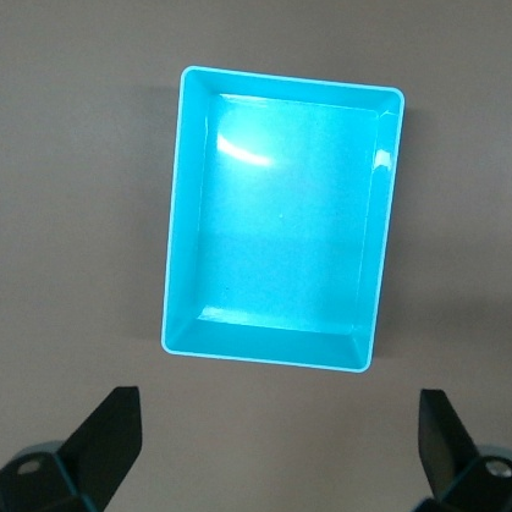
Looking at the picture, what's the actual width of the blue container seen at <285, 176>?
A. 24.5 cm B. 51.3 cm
A
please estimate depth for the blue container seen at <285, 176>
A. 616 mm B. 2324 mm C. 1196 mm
A
